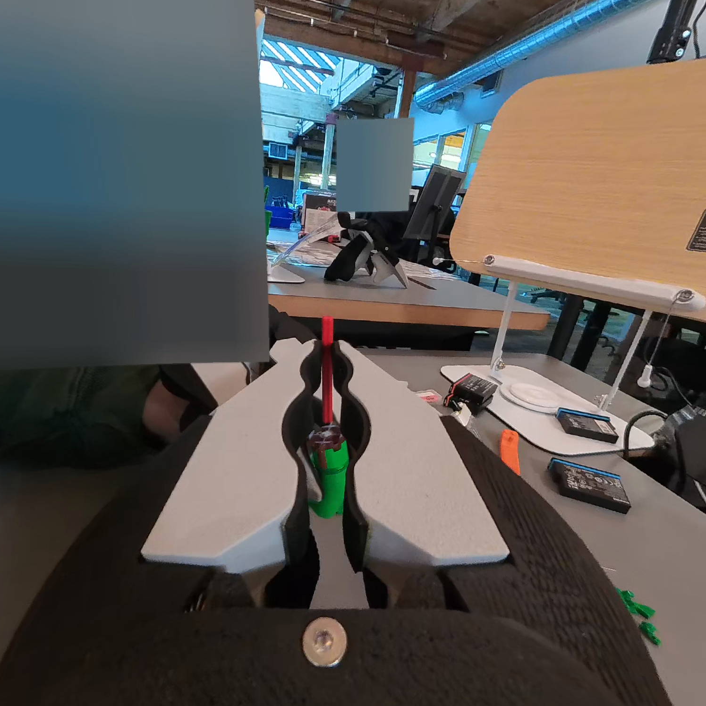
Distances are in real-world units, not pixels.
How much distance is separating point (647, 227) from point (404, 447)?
461mm

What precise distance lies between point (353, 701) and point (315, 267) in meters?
0.88

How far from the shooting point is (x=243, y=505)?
0.230 ft

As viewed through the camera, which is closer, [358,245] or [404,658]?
[404,658]

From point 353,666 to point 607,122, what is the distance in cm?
57.0

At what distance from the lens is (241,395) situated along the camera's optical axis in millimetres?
101

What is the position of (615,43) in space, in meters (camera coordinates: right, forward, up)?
(2.536, 4.150, 3.000)

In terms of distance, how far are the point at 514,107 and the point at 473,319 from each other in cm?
29.5

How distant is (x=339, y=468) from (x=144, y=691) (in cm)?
12.2

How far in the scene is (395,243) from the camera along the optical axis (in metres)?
1.88

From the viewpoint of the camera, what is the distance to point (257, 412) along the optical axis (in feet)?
0.31

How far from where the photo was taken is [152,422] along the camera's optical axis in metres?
0.25

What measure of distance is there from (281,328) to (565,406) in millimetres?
411

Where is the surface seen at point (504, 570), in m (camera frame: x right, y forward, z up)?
(0.025, 0.062, -0.036)

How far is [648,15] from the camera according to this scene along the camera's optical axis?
12.647ft

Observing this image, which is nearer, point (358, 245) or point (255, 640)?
point (255, 640)

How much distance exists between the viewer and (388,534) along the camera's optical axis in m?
0.07

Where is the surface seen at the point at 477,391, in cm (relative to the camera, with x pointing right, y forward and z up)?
(14.3, 45.8, -4.8)

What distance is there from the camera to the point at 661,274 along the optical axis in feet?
1.33

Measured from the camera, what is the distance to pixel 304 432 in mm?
108
